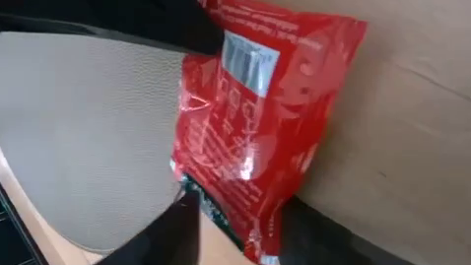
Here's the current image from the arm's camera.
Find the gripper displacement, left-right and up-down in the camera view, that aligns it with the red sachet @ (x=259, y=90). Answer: right 0.001 m, up 0.043 m
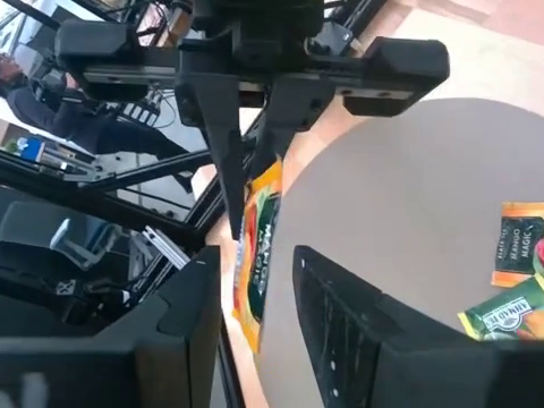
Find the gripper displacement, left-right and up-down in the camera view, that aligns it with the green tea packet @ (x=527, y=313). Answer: right 0.190 m, down 0.099 m
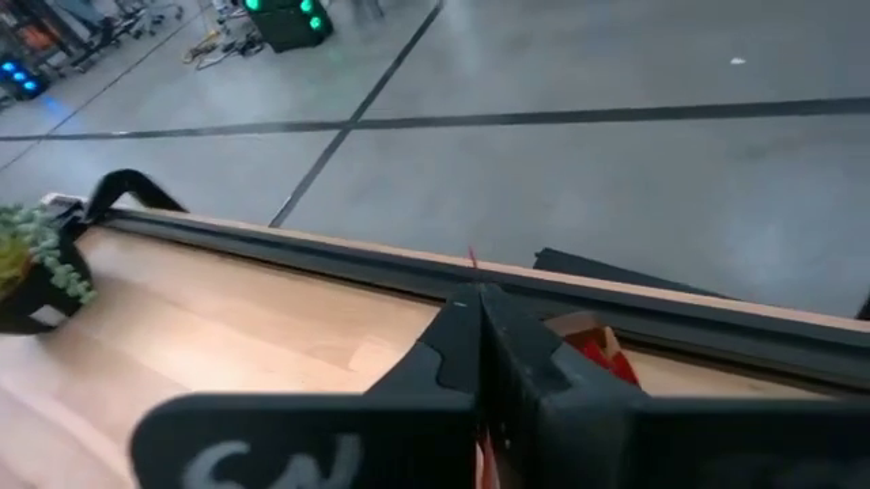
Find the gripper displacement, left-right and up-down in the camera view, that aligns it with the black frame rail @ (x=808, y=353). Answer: right 0.132 m, down 0.042 m
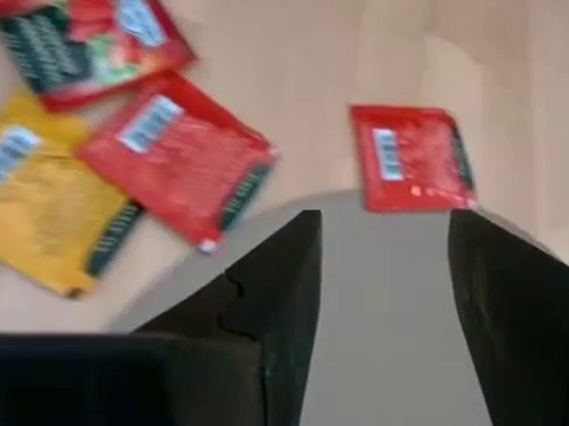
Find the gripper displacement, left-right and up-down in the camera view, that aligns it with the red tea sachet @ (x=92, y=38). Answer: left 0.130 m, up 0.020 m
